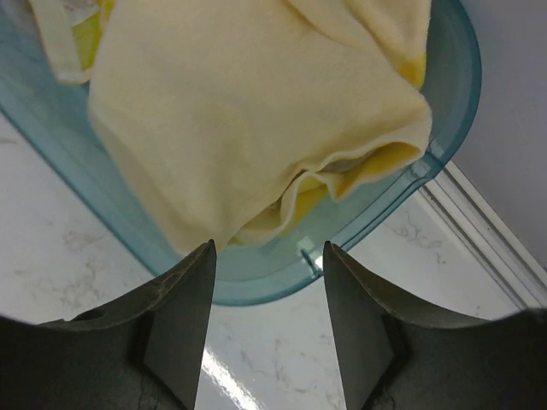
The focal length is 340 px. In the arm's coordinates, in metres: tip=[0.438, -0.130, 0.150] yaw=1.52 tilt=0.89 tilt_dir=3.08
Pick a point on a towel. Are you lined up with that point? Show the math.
Towel: pixel (238, 111)
Going straight down, the gripper lands at: (266, 237)
Error right in the image ≈ -0.018 m
Error up in the image ≈ 0.084 m
Image right, in the arm's axes = (cos(yaw), sin(yaw)) = (cos(1.52), sin(1.52)) = (0.051, 0.999)
Image up, in the arm's axes = (-sin(yaw), cos(yaw)) = (-0.999, 0.051)
Move = error right * image right + error up * image up = -0.018 * (0.051, 0.999) + 0.084 * (-0.999, 0.051) = (-0.085, -0.014) m
Target = tip + move = (0.438, -0.130) + (-0.085, -0.014) = (0.353, -0.144) m
Distance to move = sqrt((-0.085)^2 + (-0.014)^2) = 0.086 m
Lined up (within 0.02 m)? 0.086 >= 0.02, so no
